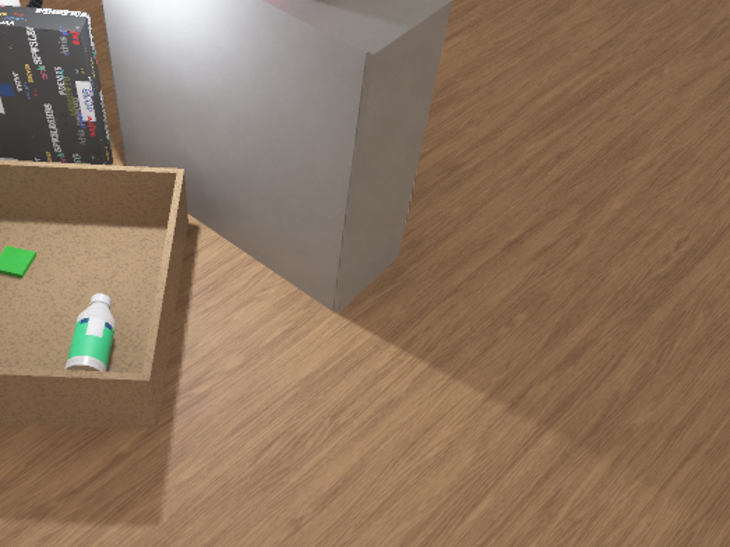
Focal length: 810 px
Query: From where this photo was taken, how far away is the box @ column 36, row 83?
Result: Depth: 124 cm.
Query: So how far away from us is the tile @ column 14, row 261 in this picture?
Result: About 123 cm.
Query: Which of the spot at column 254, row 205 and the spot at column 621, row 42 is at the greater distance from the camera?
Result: It's the spot at column 621, row 42.
